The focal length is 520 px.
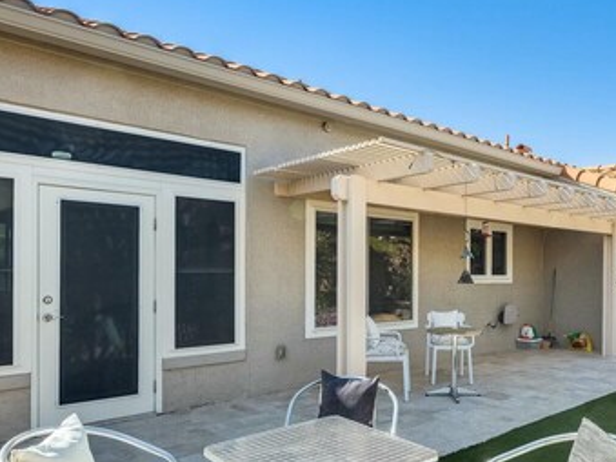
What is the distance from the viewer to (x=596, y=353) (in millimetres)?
10483

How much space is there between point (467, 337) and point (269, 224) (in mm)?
3277

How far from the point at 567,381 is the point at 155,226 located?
260 inches

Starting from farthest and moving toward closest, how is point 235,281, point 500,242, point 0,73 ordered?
point 500,242 → point 235,281 → point 0,73

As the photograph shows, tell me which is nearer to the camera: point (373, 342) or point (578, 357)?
point (373, 342)

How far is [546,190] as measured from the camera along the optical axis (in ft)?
23.9

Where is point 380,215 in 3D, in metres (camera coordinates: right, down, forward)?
(1.29, -0.25, 8.92)

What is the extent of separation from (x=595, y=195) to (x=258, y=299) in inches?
220

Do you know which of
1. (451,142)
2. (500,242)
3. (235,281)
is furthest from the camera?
(500,242)

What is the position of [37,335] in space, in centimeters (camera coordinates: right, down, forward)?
(-277, 111, 576)

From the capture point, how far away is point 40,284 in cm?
581

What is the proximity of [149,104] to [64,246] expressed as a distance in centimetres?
193

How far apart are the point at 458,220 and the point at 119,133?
6398 millimetres

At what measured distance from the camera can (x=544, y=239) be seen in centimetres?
1206

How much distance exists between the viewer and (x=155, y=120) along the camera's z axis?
21.8ft

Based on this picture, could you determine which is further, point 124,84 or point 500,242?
point 500,242

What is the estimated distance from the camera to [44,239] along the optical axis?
5850 millimetres

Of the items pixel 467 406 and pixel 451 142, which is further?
pixel 451 142

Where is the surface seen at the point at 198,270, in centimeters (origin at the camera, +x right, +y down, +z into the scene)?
(-134, 52, 680)

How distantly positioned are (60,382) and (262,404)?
7.47 feet

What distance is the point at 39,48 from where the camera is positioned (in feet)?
19.6

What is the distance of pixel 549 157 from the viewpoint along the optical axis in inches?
428

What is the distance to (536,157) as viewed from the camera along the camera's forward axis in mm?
10290
